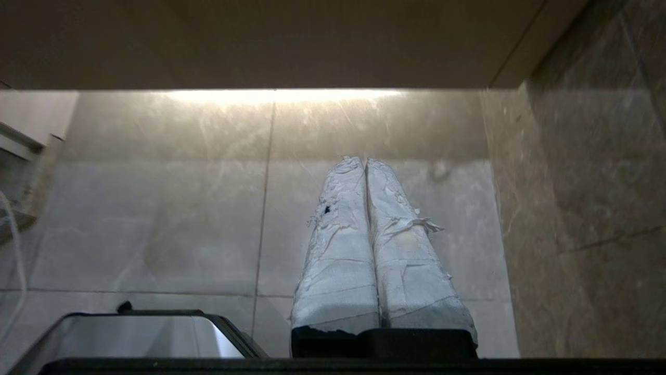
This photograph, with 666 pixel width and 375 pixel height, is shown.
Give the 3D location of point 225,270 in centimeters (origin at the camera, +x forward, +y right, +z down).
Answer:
(75.6, -24.8, 18.5)

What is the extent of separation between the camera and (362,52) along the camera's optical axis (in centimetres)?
59.2

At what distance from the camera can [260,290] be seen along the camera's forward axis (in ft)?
2.421

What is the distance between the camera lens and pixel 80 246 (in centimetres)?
78.7

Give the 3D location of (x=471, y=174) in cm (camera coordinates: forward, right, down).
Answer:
(81.2, 32.8, -3.2)

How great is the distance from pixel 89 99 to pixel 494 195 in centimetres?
110.4

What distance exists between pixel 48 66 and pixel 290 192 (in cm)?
53.6

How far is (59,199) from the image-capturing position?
2.724 feet

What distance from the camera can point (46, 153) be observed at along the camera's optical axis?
84.2 cm

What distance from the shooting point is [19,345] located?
2.340 feet

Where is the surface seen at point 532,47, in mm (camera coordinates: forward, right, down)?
(570, 336, -240)

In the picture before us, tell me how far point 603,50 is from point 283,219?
2.147 feet

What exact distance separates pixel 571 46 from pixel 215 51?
0.598 meters

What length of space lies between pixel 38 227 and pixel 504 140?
112.0cm

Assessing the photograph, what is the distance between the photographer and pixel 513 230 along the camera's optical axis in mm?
698

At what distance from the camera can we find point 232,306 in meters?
0.728

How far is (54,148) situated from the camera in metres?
0.859

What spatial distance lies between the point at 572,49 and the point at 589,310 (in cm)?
40.5

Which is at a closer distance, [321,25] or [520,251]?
[321,25]

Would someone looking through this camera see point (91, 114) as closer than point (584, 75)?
No

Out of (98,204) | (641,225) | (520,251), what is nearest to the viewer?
(641,225)

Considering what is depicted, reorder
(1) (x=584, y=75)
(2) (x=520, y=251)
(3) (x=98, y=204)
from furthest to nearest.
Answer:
(3) (x=98, y=204) → (2) (x=520, y=251) → (1) (x=584, y=75)
